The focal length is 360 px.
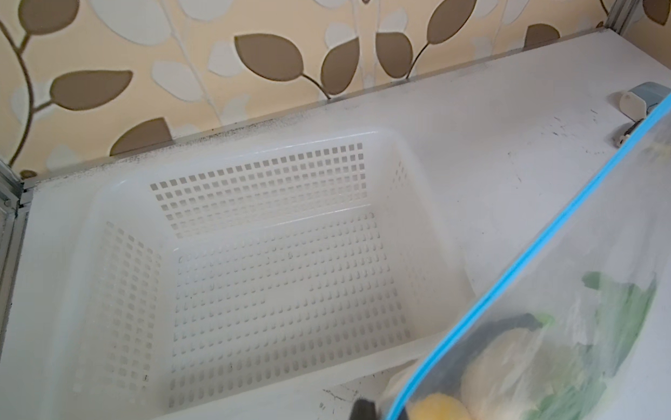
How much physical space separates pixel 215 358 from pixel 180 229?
0.520 ft

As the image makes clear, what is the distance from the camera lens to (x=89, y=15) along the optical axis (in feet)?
1.651

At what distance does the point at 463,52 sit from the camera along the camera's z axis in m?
0.703

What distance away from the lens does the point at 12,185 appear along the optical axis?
2.013 ft

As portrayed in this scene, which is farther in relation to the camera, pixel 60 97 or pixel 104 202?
pixel 60 97

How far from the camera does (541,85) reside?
24.79 inches

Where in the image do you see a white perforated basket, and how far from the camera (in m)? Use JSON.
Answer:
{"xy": [254, 271], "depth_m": 0.458}

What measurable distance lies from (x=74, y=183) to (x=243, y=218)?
29.3 centimetres

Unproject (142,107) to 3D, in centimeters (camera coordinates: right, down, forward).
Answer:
(-29.4, -14.7, 60.3)

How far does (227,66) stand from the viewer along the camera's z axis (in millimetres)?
595

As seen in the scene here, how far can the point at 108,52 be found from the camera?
537 millimetres

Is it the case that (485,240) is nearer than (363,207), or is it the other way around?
(485,240)

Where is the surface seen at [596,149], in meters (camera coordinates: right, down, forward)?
(0.415, -0.090, 0.528)

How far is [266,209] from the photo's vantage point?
0.482 metres

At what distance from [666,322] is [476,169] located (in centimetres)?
29.0

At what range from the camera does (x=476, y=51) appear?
2.329 ft

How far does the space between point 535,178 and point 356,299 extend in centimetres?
31.8

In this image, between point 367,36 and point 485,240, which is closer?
point 485,240
